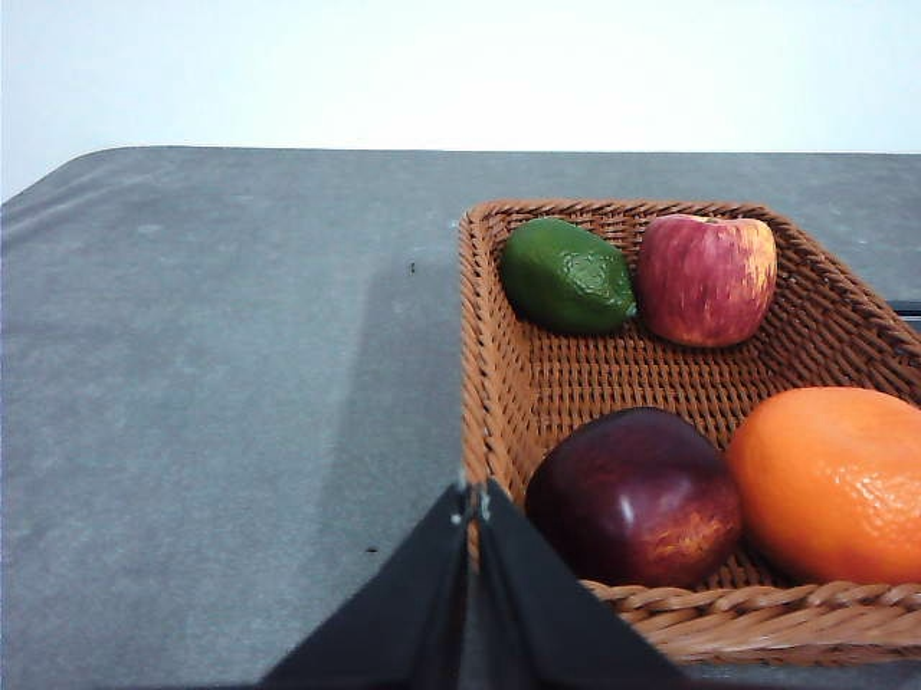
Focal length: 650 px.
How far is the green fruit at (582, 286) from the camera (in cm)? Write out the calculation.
Real size ≈ 8.1 cm
Endpoints: (502, 252), (636, 309)
Size in the image = √((636 − 502)² + (309 − 252)²) = 146 px
Distance from the camera = focal length × real size ÷ size in the image = 650 × 8.1 ÷ 146 = 36.1 cm
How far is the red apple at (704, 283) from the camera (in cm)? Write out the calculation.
Real size ≈ 6.6 cm
Endpoints: (701, 346), (709, 217)
Size in the image = √((709 − 701)² + (346 − 217)²) = 129 px
Distance from the camera = focal length × real size ÷ size in the image = 650 × 6.6 ÷ 129 = 33.3 cm
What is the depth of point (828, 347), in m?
0.32
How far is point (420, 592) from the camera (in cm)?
8.6
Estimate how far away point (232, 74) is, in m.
0.65
